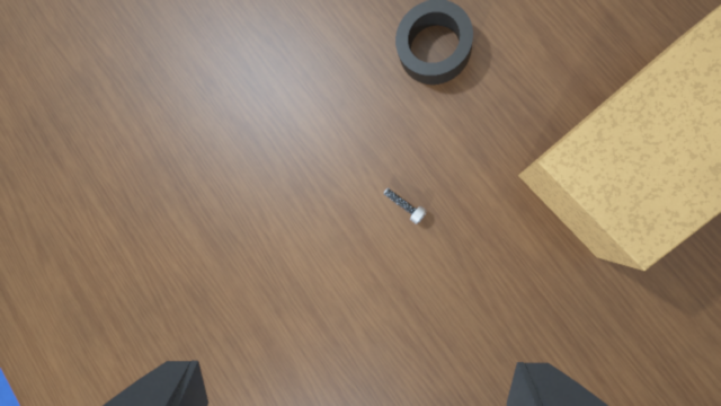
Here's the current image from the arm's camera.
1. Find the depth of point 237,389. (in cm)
Roughly 29.7 centimeters
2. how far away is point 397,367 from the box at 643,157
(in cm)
Roughly 18.6 centimeters
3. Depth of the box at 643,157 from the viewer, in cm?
Roughly 18.6 centimeters
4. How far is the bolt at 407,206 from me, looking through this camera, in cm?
Roughly 26.6 centimeters
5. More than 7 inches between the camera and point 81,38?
Yes
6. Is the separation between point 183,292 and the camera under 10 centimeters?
No
